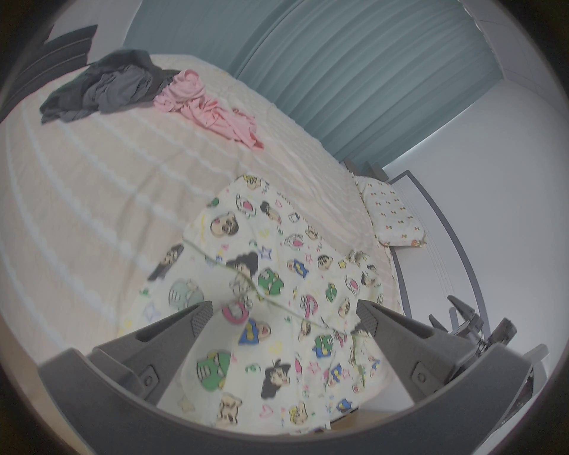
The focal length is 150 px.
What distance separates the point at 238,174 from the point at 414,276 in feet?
3.609

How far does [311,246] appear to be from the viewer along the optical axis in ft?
1.225

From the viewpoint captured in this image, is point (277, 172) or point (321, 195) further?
point (321, 195)

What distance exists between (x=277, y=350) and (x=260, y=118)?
793 millimetres

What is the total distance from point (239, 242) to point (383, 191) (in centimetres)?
122.6

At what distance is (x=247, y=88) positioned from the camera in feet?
2.567

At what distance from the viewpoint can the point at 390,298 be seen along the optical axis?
1.966 ft

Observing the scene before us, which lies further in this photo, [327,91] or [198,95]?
[327,91]

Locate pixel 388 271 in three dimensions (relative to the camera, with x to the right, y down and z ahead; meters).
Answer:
(0.599, 0.252, 0.748)

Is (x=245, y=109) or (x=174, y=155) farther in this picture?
(x=245, y=109)

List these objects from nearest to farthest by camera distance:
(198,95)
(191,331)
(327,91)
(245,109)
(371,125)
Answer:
(191,331) < (198,95) < (245,109) < (327,91) < (371,125)

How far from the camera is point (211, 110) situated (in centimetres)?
34.9

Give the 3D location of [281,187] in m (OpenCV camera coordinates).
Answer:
(-0.004, -0.113, 0.422)

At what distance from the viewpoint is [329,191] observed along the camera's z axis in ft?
2.179

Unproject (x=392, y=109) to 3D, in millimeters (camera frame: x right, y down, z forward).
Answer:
(999, -1077, 996)

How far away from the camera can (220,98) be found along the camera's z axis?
0.477m

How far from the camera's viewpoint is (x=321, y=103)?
1.085 metres

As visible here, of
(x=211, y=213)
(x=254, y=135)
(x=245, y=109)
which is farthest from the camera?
(x=245, y=109)

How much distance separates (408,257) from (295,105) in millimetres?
1492

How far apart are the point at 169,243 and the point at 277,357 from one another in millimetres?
229

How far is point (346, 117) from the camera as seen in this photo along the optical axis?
1.139 meters

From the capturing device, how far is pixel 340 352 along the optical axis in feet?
0.853

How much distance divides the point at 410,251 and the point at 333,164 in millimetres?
812
